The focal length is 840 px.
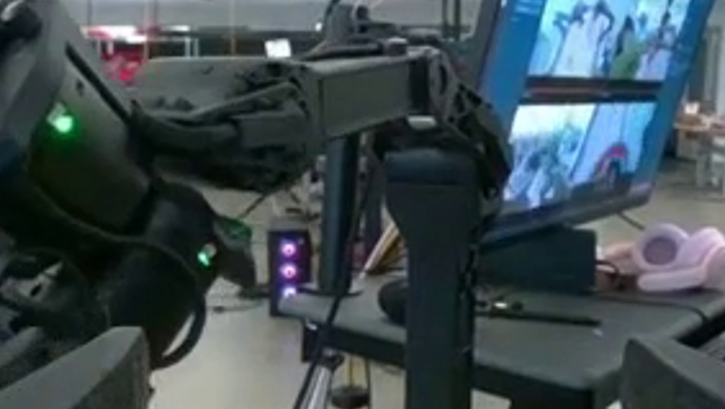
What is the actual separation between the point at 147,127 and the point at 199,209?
0.122 ft

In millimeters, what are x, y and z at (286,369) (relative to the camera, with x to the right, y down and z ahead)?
(-336, 717, 3605)

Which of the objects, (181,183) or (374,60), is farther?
(374,60)

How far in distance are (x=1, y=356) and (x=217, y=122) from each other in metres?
0.119

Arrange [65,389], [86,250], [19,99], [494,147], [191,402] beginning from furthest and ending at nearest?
[191,402]
[494,147]
[86,250]
[19,99]
[65,389]

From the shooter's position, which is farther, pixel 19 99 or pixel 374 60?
pixel 374 60

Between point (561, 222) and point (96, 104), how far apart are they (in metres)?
0.942

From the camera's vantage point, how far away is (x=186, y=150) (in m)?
0.313

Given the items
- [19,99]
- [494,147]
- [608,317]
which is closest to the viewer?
[19,99]

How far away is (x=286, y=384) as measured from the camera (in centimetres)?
344.6

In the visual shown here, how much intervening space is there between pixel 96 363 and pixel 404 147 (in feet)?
1.589

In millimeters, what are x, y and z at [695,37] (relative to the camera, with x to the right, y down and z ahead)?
(515, -259, 1327)

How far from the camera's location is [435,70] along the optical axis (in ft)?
1.678

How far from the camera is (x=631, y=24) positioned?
3.606ft

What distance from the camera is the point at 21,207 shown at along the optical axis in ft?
0.872

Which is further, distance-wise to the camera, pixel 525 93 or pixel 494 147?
pixel 525 93

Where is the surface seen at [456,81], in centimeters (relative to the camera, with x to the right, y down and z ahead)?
(5.8, -7.8, 53.5)

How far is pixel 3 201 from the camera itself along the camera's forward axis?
0.857ft

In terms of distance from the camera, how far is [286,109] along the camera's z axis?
35.0cm

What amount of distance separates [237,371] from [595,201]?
2.594m

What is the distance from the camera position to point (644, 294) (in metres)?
1.162

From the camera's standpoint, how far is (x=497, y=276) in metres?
1.181

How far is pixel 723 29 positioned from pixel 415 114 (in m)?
5.247
